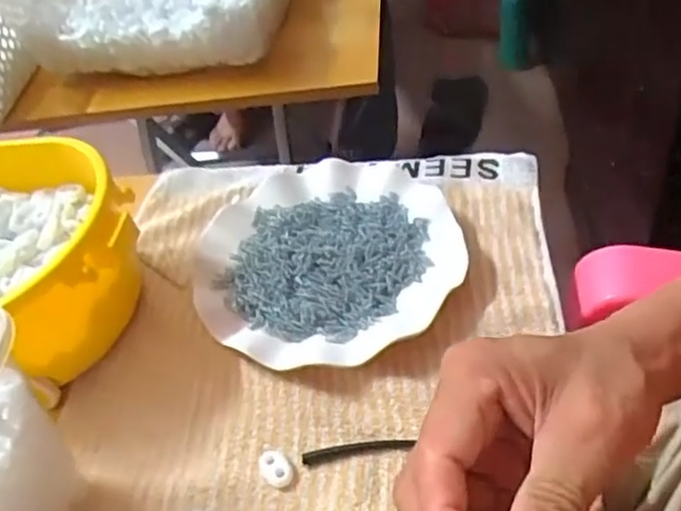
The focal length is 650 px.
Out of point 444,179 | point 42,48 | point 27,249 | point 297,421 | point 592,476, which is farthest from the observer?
point 42,48

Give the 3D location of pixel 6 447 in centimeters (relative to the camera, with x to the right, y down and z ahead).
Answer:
(-15.0, 8.6, 29.2)

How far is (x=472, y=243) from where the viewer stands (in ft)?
1.497

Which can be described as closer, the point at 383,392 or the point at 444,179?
the point at 383,392

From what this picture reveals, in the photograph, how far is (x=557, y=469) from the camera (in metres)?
0.230

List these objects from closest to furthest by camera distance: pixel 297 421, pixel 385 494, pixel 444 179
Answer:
1. pixel 385 494
2. pixel 297 421
3. pixel 444 179

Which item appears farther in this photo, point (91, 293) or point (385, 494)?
point (91, 293)

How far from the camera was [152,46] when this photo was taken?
66.3 centimetres

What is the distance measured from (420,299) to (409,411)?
0.244ft

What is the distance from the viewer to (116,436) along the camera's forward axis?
0.405 metres

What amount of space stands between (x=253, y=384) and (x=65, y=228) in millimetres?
172

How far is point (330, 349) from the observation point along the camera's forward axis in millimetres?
406

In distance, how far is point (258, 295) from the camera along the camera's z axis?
0.440 meters

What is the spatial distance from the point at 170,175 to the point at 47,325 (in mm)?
216

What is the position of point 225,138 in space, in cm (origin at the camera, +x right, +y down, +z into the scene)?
(-25.1, -25.6, 142.3)

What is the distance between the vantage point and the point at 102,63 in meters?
0.697

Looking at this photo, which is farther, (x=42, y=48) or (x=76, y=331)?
(x=42, y=48)

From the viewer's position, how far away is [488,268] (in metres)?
0.436

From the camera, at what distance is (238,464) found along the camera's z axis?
0.376 metres

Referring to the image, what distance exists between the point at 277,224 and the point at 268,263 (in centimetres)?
3.7

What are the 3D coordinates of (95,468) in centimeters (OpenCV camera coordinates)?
(-14.8, 12.8, 39.2)

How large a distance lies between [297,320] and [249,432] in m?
0.076

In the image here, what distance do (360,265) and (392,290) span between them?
0.106ft
